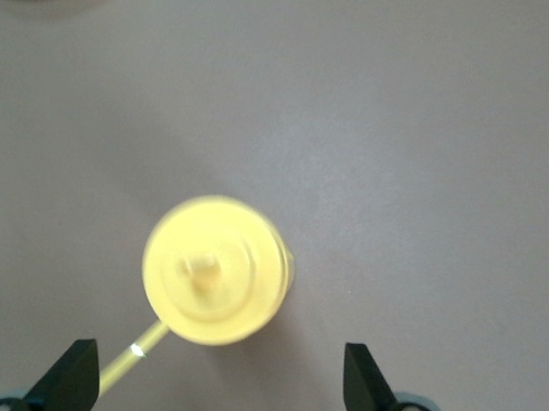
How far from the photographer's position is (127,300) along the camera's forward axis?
1.122 feet

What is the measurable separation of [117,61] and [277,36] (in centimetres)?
14.7

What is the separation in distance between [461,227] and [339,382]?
15.3 cm

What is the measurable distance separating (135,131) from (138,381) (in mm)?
210

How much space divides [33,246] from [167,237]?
245mm

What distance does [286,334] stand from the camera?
331 mm

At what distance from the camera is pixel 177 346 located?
0.334m

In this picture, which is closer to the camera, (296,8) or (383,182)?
(383,182)

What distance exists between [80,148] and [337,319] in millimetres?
264

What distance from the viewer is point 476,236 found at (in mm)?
332

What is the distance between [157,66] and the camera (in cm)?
36.9

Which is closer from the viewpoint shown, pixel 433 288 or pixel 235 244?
pixel 235 244

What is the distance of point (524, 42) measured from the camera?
35.2cm

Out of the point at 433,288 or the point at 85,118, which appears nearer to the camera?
the point at 433,288

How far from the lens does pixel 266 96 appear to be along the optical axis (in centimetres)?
35.9

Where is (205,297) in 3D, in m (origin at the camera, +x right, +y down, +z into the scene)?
(-0.028, 0.037, 0.168)

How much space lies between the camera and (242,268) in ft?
0.555

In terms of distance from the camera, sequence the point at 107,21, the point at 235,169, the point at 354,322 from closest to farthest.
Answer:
1. the point at 354,322
2. the point at 235,169
3. the point at 107,21

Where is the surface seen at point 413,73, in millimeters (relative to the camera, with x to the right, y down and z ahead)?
(115, -111, 354)

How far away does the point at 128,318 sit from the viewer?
340mm

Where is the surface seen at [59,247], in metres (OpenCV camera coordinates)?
(-0.186, 0.036, 0.352)

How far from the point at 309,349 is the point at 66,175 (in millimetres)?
254

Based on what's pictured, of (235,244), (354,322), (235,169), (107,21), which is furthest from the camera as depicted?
(107,21)
